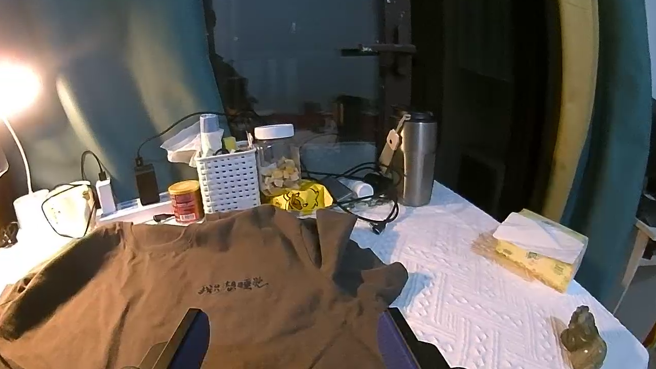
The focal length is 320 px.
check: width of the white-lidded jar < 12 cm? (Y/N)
Y.
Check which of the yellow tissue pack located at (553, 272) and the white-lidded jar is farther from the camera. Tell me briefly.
The more distant is the white-lidded jar.
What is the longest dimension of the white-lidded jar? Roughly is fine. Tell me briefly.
About 11 cm, I think.
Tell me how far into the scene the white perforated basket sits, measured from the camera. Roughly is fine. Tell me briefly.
Depth: 49 cm.
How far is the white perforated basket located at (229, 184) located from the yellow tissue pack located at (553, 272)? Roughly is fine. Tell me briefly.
I get 48 cm.
